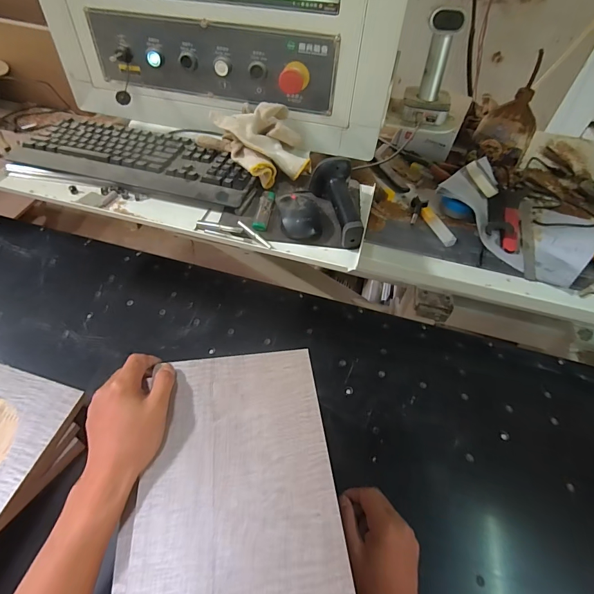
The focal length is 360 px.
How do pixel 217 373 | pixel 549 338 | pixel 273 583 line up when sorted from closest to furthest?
pixel 273 583
pixel 217 373
pixel 549 338

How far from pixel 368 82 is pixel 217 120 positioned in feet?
0.83

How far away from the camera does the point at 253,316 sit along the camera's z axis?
0.72 m

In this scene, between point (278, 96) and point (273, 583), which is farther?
point (278, 96)

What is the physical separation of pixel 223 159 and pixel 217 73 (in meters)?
0.15

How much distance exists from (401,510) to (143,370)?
0.41m

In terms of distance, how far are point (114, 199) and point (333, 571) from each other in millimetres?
566

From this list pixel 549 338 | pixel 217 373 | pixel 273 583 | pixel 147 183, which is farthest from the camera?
pixel 549 338

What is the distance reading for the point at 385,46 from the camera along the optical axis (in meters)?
0.48

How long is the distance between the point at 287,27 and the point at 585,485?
81.0cm

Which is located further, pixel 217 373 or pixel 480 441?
pixel 480 441

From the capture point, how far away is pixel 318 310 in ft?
2.41

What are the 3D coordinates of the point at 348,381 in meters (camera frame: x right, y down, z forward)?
(0.087, 0.138, 0.653)

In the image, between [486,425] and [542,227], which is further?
[542,227]

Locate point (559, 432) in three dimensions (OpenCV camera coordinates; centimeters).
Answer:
(41.6, 20.8, 63.0)

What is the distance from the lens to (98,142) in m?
0.63

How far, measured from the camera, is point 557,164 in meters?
0.89

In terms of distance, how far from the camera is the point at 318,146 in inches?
24.93

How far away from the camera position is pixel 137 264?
2.564ft

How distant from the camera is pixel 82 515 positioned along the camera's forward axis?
1.196ft

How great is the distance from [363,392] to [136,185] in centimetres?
51.6

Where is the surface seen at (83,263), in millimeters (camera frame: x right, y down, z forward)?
(-458, -77, 765)

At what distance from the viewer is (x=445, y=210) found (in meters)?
0.73
